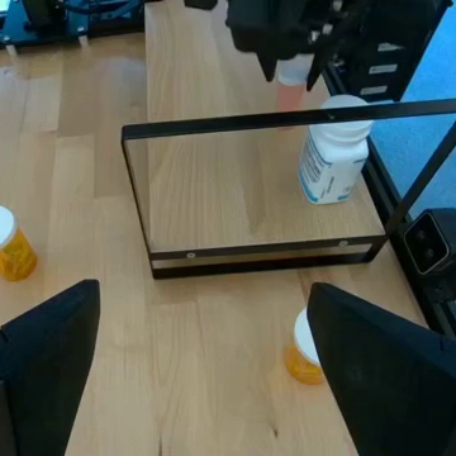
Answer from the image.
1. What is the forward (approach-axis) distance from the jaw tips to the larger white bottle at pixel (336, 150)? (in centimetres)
~21.7cm
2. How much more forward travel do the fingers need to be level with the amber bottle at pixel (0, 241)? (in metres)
~0.220m
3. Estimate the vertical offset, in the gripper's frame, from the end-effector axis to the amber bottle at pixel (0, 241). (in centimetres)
Down: 6.8cm
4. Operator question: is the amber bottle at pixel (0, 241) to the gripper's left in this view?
Yes
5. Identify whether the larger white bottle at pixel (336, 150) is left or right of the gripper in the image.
Right
